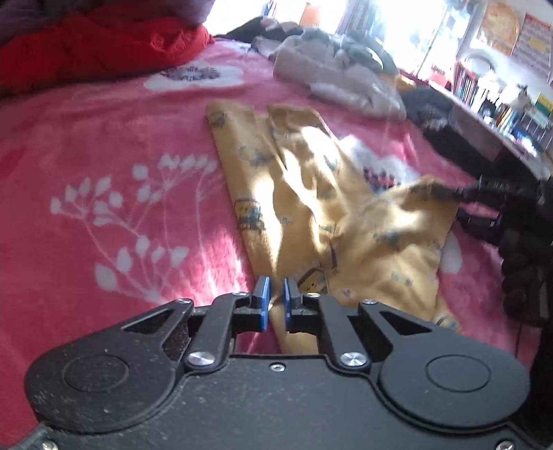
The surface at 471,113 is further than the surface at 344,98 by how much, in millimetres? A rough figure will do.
About 593mm.
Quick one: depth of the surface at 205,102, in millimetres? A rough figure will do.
304mm or so.
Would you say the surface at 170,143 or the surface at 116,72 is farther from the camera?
It's the surface at 116,72.
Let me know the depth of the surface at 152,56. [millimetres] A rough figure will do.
Around 335mm.
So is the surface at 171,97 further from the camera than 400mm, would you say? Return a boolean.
False
